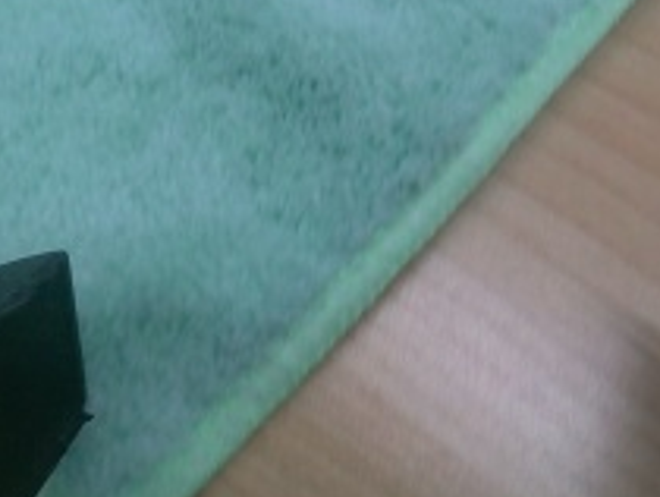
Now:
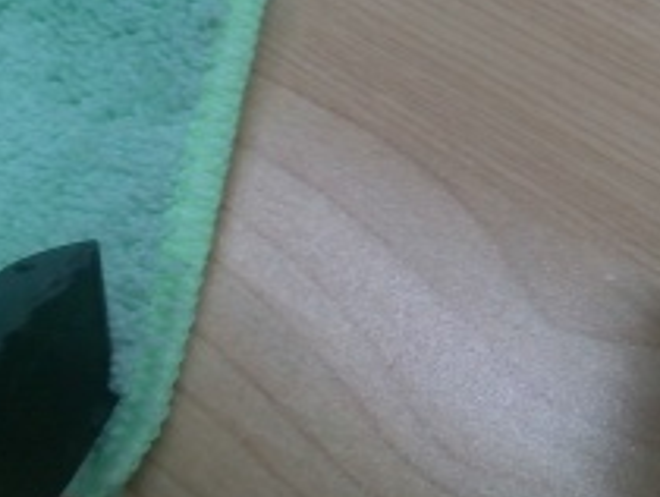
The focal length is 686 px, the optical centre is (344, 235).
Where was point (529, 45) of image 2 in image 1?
out of view
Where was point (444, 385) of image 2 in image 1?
out of view
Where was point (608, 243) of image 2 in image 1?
out of view
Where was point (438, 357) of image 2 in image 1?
out of view
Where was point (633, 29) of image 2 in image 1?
out of view
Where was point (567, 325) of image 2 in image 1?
out of view
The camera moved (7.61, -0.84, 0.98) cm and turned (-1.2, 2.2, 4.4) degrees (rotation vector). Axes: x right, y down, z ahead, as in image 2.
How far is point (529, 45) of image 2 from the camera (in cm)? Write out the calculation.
Same point in image 1: out of view, so can't triangulate
Estimated depth ≈ 12.2 cm
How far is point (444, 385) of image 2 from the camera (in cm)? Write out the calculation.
Same point in image 1: out of view, so can't triangulate
Estimated depth ≈ 10.1 cm
